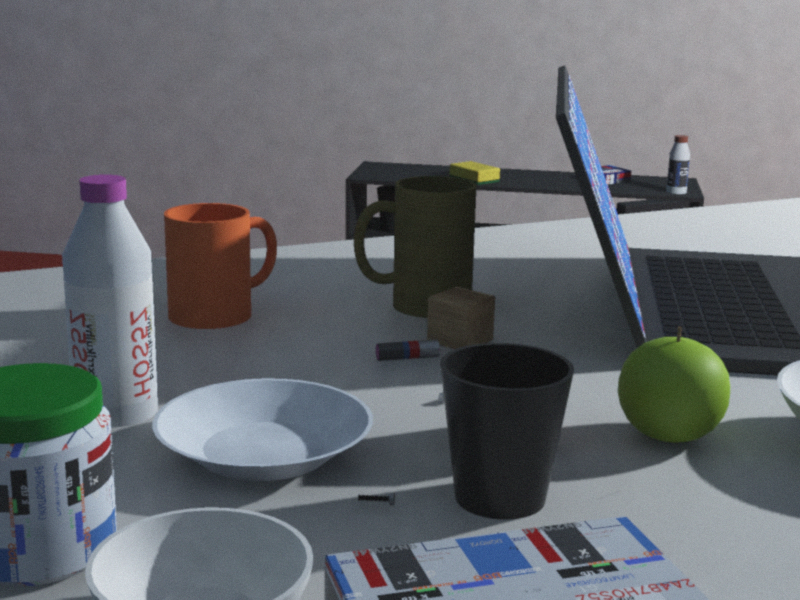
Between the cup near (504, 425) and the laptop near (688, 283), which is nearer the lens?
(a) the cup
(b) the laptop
(a) the cup
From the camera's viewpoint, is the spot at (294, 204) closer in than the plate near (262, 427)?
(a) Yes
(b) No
(b) No
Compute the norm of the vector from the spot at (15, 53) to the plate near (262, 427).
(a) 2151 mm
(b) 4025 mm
(b) 4025 mm
